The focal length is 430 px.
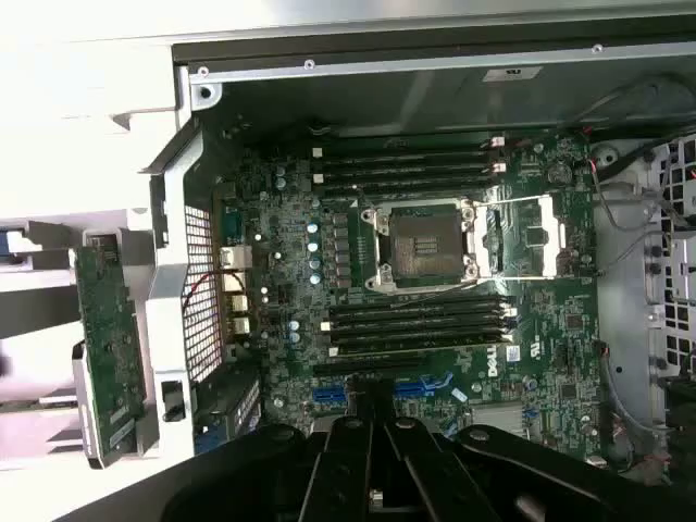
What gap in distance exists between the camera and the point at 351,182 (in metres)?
0.35

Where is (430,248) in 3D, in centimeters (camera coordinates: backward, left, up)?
(-35.0, -6.8, 1.5)

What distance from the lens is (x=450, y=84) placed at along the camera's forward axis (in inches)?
9.96

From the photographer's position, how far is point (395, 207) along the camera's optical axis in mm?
349

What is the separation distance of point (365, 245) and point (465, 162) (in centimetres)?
10.6

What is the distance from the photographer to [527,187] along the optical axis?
13.85 inches

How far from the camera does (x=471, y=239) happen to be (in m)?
0.35

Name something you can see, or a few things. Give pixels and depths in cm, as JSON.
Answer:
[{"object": "open CPU socket", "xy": [419, 245], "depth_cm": 35.0}, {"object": "motherboard", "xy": [284, 283], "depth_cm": 35.0}]

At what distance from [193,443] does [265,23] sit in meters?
0.20

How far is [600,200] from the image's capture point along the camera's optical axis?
0.35 m

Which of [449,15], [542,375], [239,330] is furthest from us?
[542,375]

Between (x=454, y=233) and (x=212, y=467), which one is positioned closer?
(x=212, y=467)

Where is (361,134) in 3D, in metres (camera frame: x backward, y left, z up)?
(-0.343, -0.012, 0.106)

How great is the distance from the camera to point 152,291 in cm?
20.3

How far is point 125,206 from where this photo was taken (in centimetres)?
36.6

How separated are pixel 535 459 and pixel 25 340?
414 mm

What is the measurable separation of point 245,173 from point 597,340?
323mm

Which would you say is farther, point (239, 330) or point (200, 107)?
point (239, 330)
